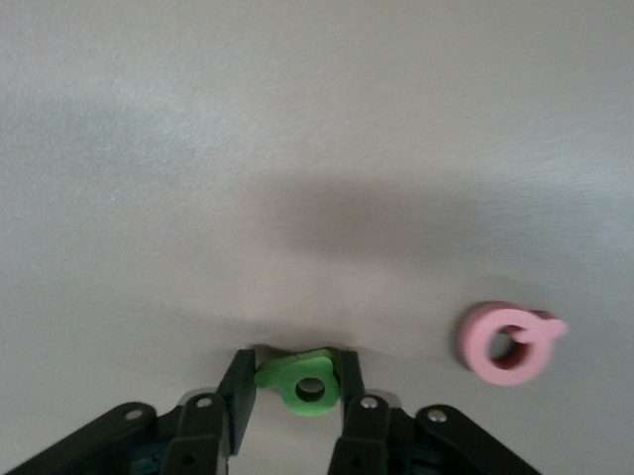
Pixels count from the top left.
**How far away from the viewer does point (273, 335) sit? I need it in millimeters. A rough figure will do.**
162

**How far back from the lens is point (58, 354)? I need it in millimeters. A rough figure will do.**
167

**What's the camera depth reading for point (118, 277)? I need it in millimeters. A rough figure will do.**
160

**Okay, how far behind point (501, 40) does point (215, 375) sit? I need it in millimeters. A rough figure will do.**
27

**depth from camera for point (151, 210)
I need it in millimeters. A rough figure will do.**
154

**What distance separates point (340, 243) from the camera? I need it in millimeters. A rough figure will do.**
154

**How far from point (501, 40) is point (340, 243)? I need it in millimeters. A rough figure will do.**
96

